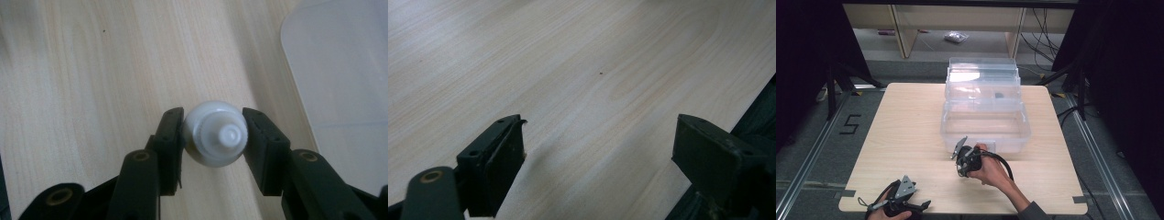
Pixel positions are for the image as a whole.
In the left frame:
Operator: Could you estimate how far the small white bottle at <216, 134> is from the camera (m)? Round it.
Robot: Maybe 0.08 m.
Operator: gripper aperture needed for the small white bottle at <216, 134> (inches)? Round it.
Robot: Maybe 1 in.
